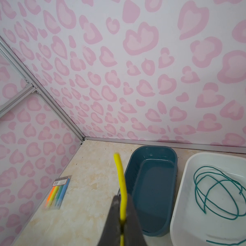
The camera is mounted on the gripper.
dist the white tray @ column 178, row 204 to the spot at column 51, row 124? 72.7 cm
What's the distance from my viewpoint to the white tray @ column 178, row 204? 34.1 cm
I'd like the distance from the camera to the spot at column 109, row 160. 64.0 cm
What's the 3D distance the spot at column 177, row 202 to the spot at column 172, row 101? 26.7 cm
